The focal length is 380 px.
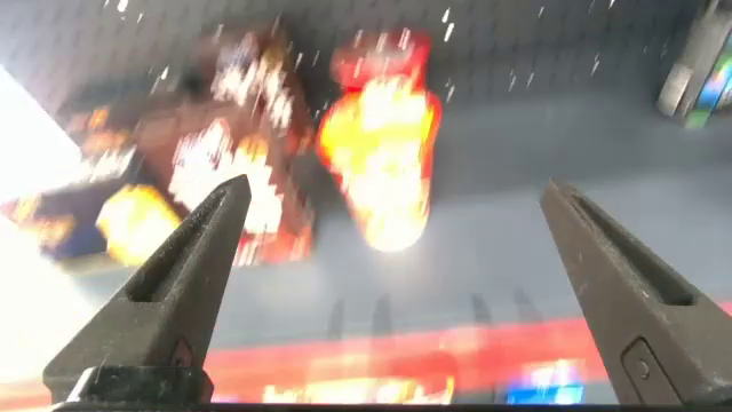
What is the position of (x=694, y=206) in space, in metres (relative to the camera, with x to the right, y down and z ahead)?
(0.270, -0.003, 0.302)

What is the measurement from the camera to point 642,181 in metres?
0.33

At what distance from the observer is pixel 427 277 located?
29.9 centimetres

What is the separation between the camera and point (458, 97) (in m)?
0.45

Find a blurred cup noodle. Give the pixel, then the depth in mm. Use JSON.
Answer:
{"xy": [383, 149], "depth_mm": 266}

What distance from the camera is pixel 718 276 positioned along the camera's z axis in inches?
10.22

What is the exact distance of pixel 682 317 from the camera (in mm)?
74

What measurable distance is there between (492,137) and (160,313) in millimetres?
386

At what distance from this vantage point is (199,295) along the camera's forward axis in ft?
0.29

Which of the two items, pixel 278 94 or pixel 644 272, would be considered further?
pixel 278 94

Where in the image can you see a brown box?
(229, 171)

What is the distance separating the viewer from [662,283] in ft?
0.27

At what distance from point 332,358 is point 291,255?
0.10 m

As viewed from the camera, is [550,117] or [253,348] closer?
[253,348]

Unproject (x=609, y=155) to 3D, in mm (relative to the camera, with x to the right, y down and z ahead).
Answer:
(234, -53, 357)

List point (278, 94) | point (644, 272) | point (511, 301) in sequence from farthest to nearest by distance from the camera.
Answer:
point (278, 94) → point (511, 301) → point (644, 272)

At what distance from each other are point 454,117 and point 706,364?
398 millimetres

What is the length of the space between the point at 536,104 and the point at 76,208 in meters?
0.48

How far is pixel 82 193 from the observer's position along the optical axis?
1.045 feet
